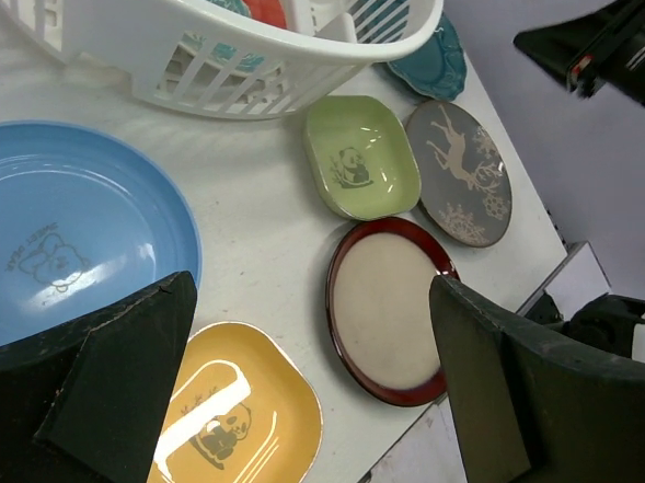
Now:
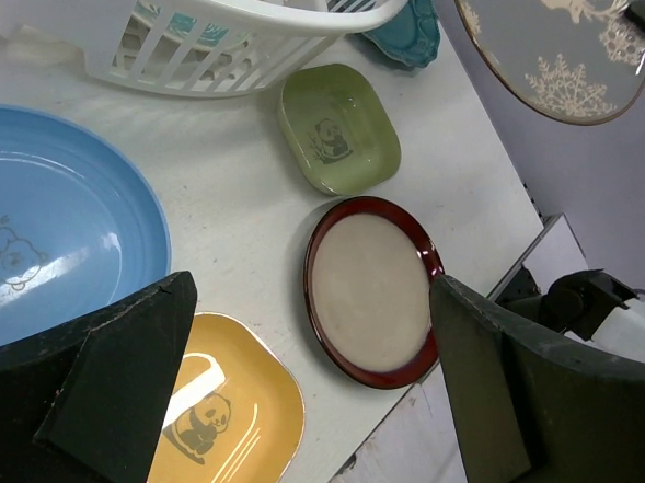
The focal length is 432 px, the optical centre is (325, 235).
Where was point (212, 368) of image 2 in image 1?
[238, 376]
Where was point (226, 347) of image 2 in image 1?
[249, 356]
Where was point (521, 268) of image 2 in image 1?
[543, 294]
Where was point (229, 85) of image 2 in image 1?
[262, 109]
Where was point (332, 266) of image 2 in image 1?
[353, 283]
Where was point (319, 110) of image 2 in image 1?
[345, 133]
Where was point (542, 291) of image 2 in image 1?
[565, 318]
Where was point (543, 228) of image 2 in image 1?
[567, 255]
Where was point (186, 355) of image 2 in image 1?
[211, 361]
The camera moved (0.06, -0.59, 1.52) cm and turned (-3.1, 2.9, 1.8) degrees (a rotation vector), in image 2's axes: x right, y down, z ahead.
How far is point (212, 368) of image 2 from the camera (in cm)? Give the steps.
Match in image 1: (238, 376)
Lens distortion: small
With the camera's turn undone = (238, 376) rotated by (3.1, -2.9, -1.8) degrees = (221, 355)
Disparity in y = 355 - 368 = -13 px
Pixels from centre = 355 - 235 = 120 px
Depth = (focal length × move down - pixels from centre × move ahead) / disparity = (432 × (-0.59) - 120 × 1.52) / (-13) = (-254.88 - 182.4) / (-13) = -437.28 / (-13) = 33.6 cm
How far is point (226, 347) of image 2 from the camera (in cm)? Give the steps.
Match in image 1: (249, 356)
Lens distortion: small
With the camera's turn undone = (249, 356) rotated by (3.1, -2.9, -1.8) degrees = (231, 335)
Disparity in y = 335 - 347 = -12 px
Pixels from centre = 335 - 235 = 100 px
Depth = (focal length × move down - pixels from centre × move ahead) / disparity = (432 × (-0.59) - 100 × 1.52) / (-12) = (-254.88 - 152) / (-12) = -406.88 / (-12) = 33.9 cm
